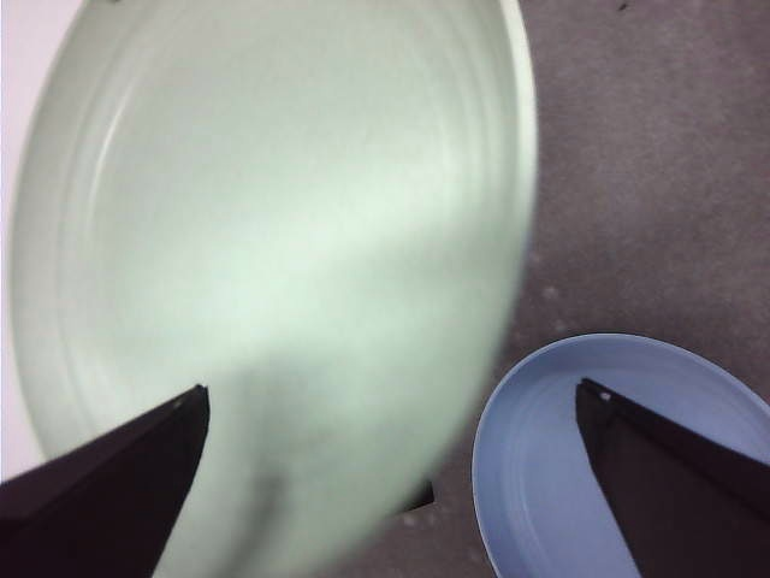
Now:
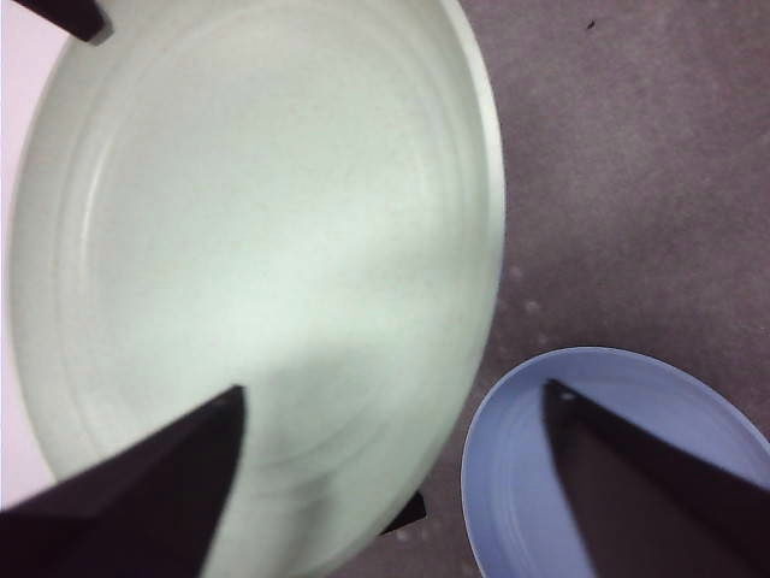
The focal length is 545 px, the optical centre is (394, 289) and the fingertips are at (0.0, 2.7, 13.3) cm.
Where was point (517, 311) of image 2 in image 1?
[535, 297]
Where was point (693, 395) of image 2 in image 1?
[716, 385]
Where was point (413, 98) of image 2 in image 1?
[441, 61]
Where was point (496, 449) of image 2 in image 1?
[508, 437]
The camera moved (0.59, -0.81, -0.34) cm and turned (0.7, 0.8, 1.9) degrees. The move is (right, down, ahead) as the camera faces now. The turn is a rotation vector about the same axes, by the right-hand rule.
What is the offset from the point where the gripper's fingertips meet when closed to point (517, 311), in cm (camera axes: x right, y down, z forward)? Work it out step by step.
In image 1: (535, 297)
Lens distortion: small
Corrected for the turn = (535, 297) rotated by (-0.7, -0.8, -1.9) degrees = (527, 299)
Disparity in y = 299 − 311 = -12 px
Pixels from centre = 299 − 289 = 10 px
Depth = (focal length × move down − pixels from centre × move ahead) / disparity = (545 × (-0.81) − 10 × (-0.34)) / (-12) = (-441.45 − (-3.4)) / (-12) = -438.05 / (-12) = 36.5 cm
Right of the camera = (x − centre x) × depth / focal length = (517 − 394) × 36.5 / 545 = 8.2 cm
Down from the camera = (y − centre y) × depth / focal length = (311 − 289) × 36.5 / 545 = 1.5 cm
Offset = (right, down, depth) − fingertips = (8.2, 1.5, 36.5) − (0.0, 2.7, 13.3) = (8.2, -1.2, 23.2) cm
Between the fingers? no
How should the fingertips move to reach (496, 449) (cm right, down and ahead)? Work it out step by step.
In image 1: (508, 437)
Lens distortion: small
Corrected for the turn = (508, 437) rotated by (-0.7, -0.8, -1.9) degrees = (505, 440)
Disparity in x = 505 − 496 = 9 px, too small to triangulate
Depth ≈ 36.9 cm
Right of the camera = (x − centre x) × depth / focal length = (496 − 394) × 36.9 / 545 = 6.9 cm
Down from the camera = (y − centre y) × depth / focal length = (449 − 289) × 36.9 / 545 = 10.8 cm
Offset = (right, down, depth) − fingertips = (6.9, 10.8, 36.9) − (0.0, 2.7, 13.3) = (6.9, 8.1, 23.6) cm
Between the fingers? no
